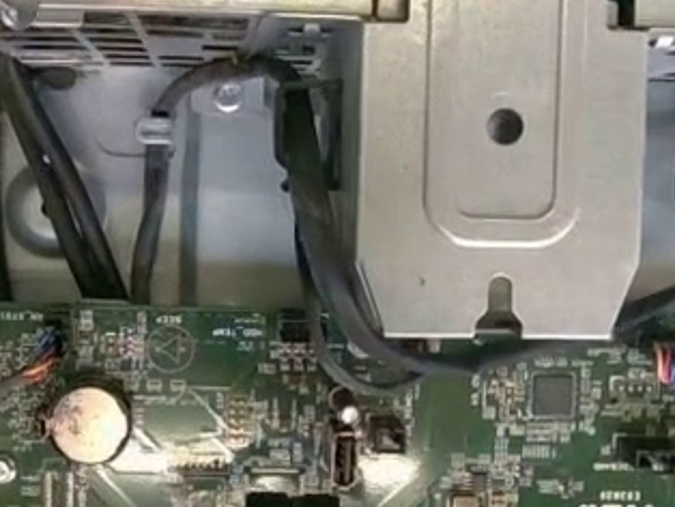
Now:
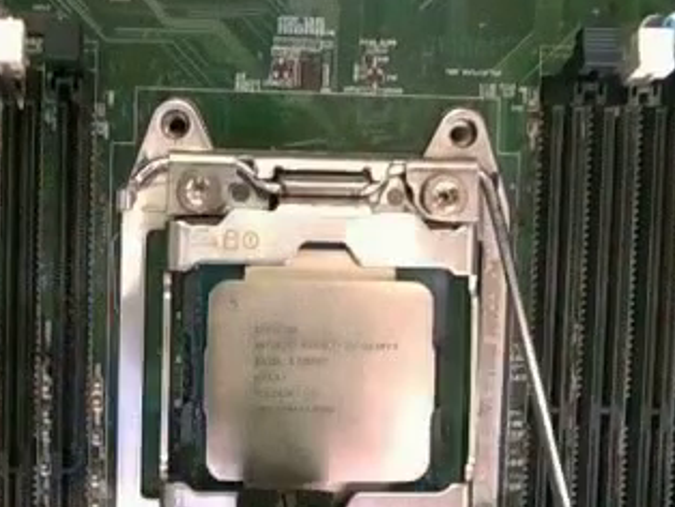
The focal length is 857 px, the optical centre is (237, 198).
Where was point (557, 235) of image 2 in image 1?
out of view
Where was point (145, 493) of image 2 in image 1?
out of view
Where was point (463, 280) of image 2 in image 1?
out of view
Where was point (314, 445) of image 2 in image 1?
out of view
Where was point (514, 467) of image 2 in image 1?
out of view
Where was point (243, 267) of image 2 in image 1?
out of view
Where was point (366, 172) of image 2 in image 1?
out of view
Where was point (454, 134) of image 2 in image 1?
out of view
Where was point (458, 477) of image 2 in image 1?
out of view
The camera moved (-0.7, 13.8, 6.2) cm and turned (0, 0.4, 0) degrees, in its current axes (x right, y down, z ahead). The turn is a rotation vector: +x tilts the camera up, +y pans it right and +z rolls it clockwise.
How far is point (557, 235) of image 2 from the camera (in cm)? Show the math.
Same point in image 1: out of view, so can't triangulate
Depth by eye ≈ 16.7 cm
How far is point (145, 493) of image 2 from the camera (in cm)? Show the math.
Same point in image 1: out of view, so can't triangulate
Depth by eye ≈ 16.6 cm
